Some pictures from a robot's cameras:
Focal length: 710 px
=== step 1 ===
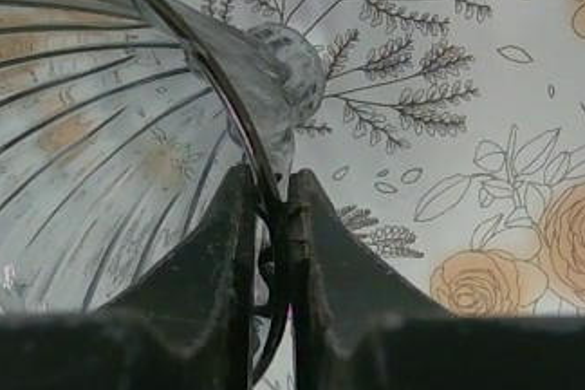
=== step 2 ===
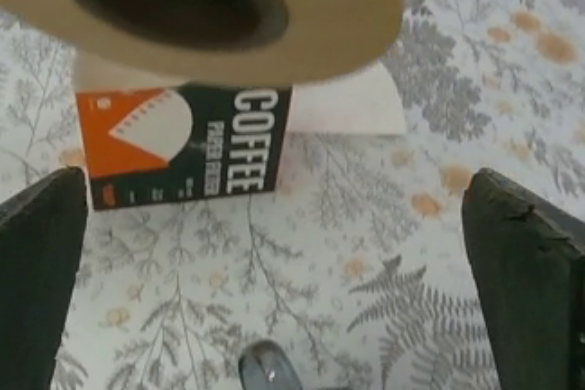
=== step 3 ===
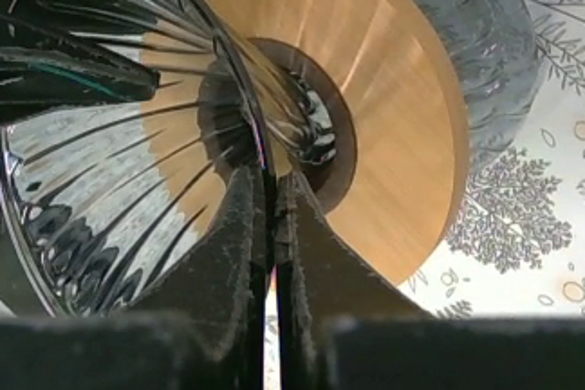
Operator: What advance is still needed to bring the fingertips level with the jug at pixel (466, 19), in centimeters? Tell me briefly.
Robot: 12.4 cm from the fingertips.
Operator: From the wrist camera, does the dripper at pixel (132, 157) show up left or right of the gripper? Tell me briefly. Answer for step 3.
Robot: left
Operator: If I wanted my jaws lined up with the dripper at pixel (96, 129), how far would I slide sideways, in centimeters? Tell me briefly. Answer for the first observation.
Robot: Best guess: 5.2 cm to the left.
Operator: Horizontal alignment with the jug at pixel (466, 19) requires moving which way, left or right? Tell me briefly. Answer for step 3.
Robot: Right, that's it.
